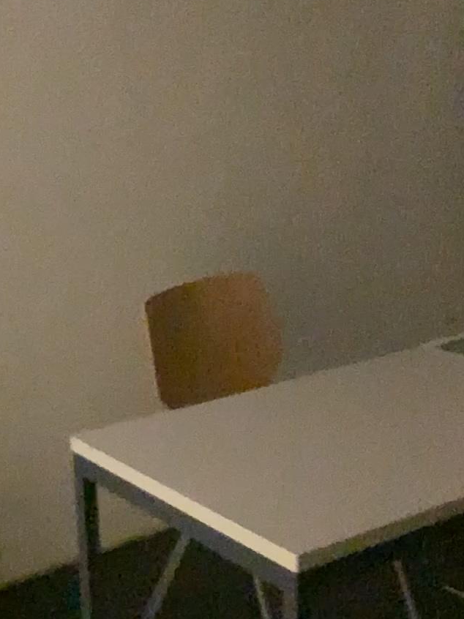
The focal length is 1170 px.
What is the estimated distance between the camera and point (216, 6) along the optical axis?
10.3 feet

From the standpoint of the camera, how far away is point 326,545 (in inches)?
63.5

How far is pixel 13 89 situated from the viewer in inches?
109

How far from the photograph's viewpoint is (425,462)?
6.24ft

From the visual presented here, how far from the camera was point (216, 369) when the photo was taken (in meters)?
2.81

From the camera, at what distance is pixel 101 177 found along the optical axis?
9.84ft

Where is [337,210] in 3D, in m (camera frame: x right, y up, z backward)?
(0.32, 0.30, -3.58)

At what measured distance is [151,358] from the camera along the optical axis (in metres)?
2.81

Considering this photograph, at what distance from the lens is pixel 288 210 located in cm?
345

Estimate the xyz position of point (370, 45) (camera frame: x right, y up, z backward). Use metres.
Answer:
(0.41, 0.78, -3.55)

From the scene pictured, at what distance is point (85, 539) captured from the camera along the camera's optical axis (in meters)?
2.27
